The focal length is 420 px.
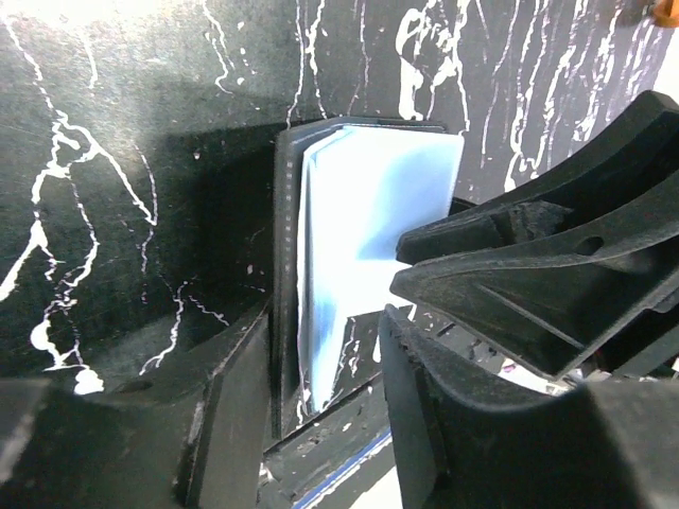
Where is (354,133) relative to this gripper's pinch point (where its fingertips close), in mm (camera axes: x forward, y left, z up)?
(11, -11, 67)

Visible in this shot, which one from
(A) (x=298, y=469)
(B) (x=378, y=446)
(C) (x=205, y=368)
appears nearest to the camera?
(C) (x=205, y=368)

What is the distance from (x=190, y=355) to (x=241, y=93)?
0.302ft

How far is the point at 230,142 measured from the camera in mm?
146

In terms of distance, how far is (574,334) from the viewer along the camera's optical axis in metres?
0.16

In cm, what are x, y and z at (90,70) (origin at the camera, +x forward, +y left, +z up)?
(11.0, 6.4, 5.0)

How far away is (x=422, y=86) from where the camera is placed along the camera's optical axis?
0.682ft

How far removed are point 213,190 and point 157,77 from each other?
1.58 inches

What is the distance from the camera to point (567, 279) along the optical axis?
6.18 inches

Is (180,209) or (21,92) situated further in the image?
(180,209)

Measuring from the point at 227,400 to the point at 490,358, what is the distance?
17.01 inches

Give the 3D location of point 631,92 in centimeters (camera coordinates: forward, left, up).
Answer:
(47.2, -34.4, 18.9)

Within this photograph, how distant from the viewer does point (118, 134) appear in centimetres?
12.0

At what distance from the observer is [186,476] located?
0.06 m

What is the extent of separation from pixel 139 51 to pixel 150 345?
9.8 cm

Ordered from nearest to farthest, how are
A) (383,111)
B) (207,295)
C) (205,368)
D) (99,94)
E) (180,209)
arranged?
(205,368)
(99,94)
(180,209)
(207,295)
(383,111)

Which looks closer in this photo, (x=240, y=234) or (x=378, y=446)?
(x=240, y=234)

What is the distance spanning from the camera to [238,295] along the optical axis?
0.17m

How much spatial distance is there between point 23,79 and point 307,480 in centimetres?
26.6

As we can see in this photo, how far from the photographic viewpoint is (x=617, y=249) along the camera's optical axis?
0.13 m

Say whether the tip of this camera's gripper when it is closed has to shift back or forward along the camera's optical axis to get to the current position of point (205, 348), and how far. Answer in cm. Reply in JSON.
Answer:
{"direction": "back", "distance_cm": 5.1}

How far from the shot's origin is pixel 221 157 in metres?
0.14

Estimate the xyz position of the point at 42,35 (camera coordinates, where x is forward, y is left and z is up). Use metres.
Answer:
(0.100, 0.071, 0.054)

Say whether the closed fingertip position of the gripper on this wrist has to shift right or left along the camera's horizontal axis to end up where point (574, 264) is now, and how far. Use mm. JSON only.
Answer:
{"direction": "right", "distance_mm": 86}

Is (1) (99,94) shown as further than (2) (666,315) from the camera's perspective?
No

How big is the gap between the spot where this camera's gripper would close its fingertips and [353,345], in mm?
107

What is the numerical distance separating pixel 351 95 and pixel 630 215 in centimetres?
11.3
